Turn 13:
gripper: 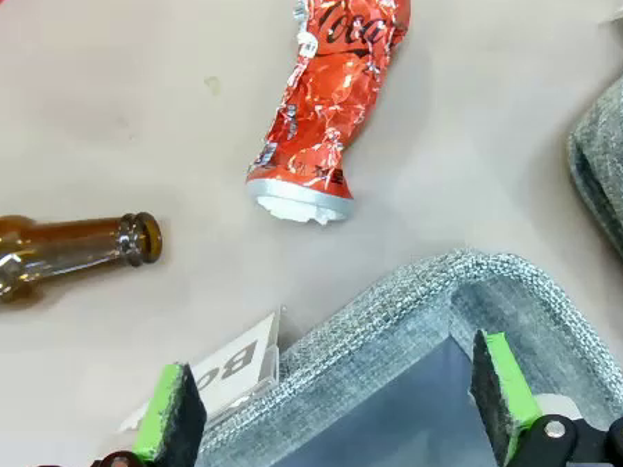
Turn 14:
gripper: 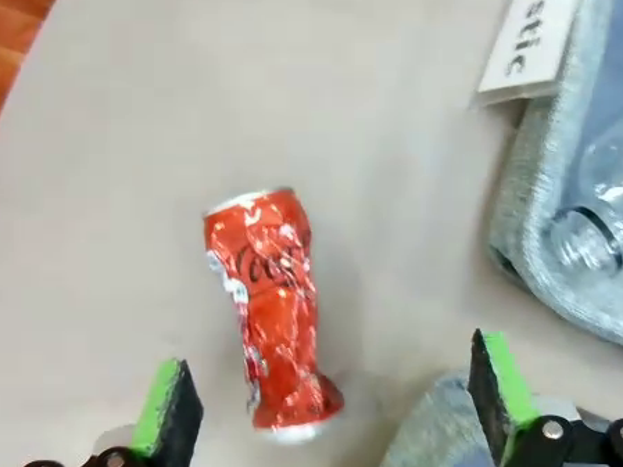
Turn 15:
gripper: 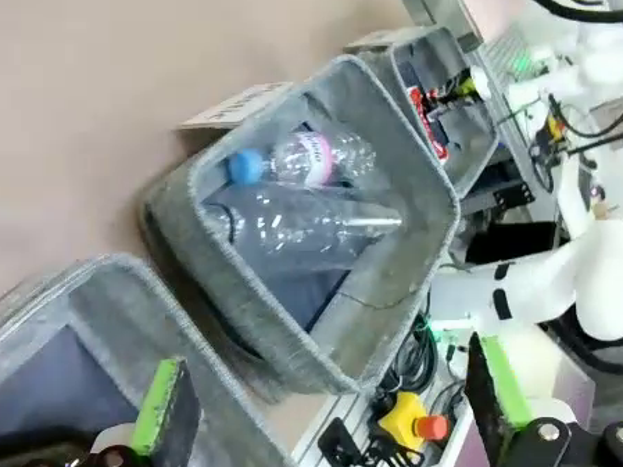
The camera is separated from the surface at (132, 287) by 30 cm.
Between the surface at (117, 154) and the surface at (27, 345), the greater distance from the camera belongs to the surface at (117, 154).
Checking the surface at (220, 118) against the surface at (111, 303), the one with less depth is the surface at (111, 303).
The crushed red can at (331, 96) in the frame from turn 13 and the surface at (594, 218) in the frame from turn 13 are 15 cm apart.
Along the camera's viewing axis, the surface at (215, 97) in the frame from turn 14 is 30 cm out.
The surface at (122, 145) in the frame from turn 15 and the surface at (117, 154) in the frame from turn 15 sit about 1 cm from each other.
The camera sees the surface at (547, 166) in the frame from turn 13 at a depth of 24 cm.
